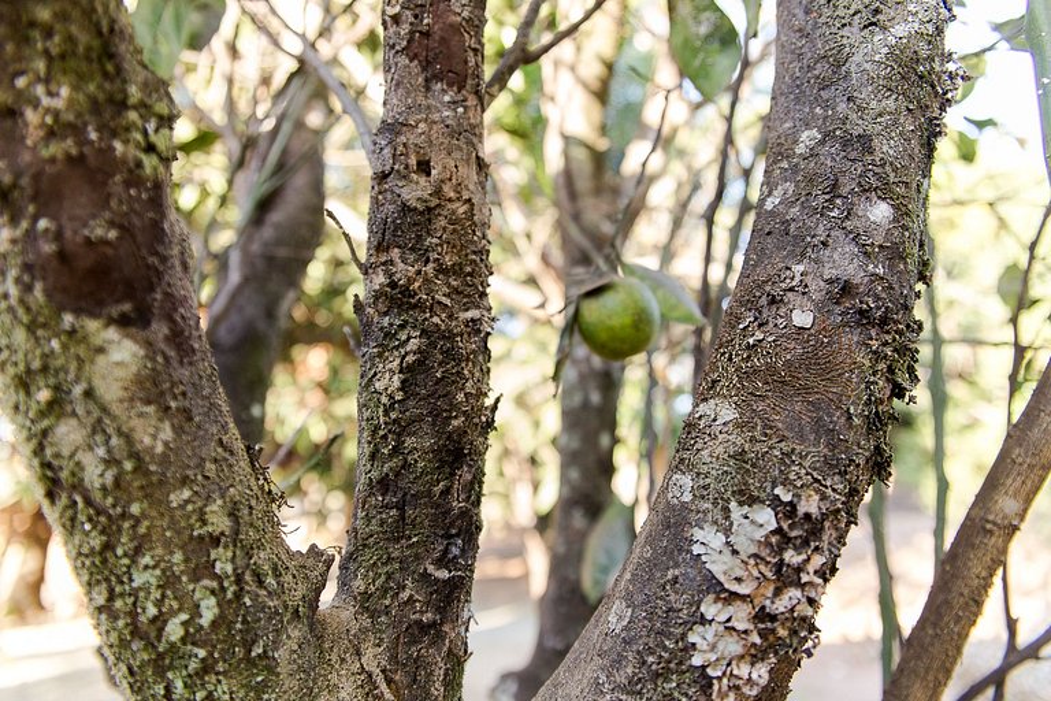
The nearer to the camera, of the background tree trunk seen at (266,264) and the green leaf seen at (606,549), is the green leaf.
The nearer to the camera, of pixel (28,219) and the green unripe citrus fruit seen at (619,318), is pixel (28,219).
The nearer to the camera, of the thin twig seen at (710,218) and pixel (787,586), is pixel (787,586).
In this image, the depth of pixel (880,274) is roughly 56.2 cm.
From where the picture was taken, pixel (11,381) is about 50.0 cm away.
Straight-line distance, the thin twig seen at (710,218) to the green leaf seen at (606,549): 28.6 cm.
